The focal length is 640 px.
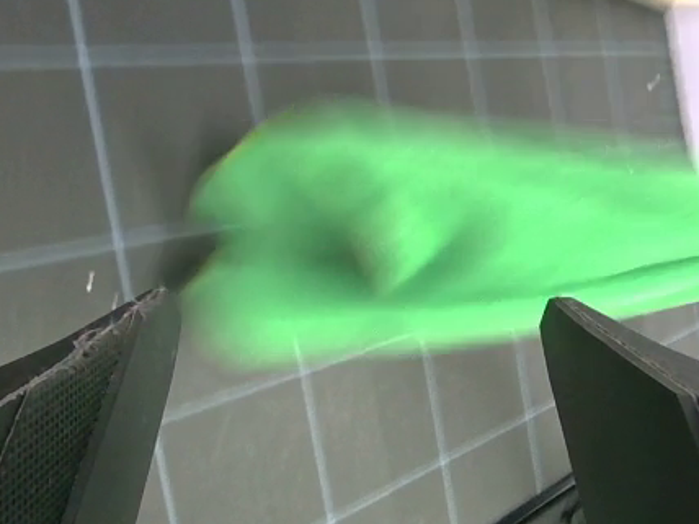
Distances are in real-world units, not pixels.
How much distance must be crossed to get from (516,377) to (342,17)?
1.109 ft

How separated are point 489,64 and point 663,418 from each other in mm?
512

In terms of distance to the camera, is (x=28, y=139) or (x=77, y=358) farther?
(x=28, y=139)

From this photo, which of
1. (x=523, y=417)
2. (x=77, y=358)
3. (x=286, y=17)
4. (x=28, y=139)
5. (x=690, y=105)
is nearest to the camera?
(x=77, y=358)

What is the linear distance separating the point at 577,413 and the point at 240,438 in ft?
1.07

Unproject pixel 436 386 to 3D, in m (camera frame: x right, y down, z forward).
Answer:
(0.070, 0.098, 0.515)

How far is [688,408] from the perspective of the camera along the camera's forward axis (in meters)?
0.08

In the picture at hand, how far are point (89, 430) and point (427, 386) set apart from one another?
423 mm

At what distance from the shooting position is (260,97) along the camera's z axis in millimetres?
431

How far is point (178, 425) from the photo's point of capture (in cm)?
39.7

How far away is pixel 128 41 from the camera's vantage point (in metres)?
0.38

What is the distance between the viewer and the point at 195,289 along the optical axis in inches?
15.55

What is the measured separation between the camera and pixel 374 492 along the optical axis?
47.9 centimetres

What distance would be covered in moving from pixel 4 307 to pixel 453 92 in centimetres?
36.7

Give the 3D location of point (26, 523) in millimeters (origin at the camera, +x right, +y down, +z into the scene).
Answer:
(-42, 34, 87)

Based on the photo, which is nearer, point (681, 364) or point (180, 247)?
point (681, 364)

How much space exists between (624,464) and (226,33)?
0.38m

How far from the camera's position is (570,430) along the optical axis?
130 millimetres

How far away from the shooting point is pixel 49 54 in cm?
35.8

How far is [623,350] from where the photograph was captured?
104 mm

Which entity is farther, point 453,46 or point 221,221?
point 453,46

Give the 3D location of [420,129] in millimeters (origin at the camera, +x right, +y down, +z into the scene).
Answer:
(57, -107, 510)

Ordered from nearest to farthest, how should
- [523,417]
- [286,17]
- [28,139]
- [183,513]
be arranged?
1. [28,139]
2. [183,513]
3. [286,17]
4. [523,417]
